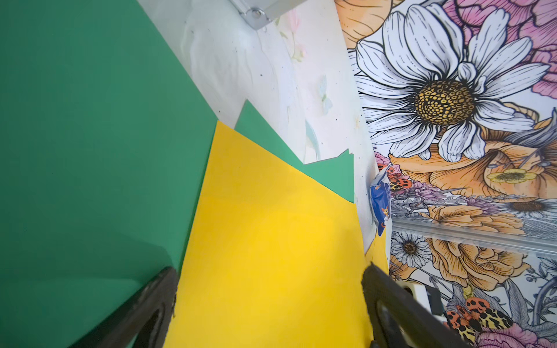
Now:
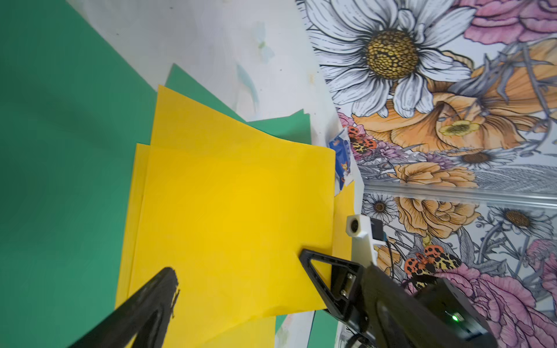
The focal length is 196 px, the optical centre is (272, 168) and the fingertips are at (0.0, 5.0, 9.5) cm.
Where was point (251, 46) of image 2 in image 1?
[316, 101]
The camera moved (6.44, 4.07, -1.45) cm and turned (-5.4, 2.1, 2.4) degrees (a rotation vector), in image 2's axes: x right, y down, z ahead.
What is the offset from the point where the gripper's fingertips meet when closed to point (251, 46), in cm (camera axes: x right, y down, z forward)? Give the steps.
Same point in image 1: (316, 101)
Lens distortion: small
Without the rotation = (316, 101) rotated by (5.4, -2.1, -2.4) degrees = (307, 78)
Shift in x = 307 - 251 = 56 px
Pixels from centre = 307 - 272 = 35 px
Depth = (focal length * move right - pixels from centre * move ahead) / shift = (196 * 6.44 - 35 * (-1.45)) / 56 = (1262.24 - (-50.75)) / 56 = 1312.99 / 56 = 23.4 cm
Right of the camera ~ -2.5 cm
Down from the camera ~ -13.6 cm
Offset = (right, down, depth) - fingertips = (-2.5, -13.6, 23.4) - (0.0, 5.0, 9.5) = (-2.5, -18.6, 13.9) cm
Between the fingers? no
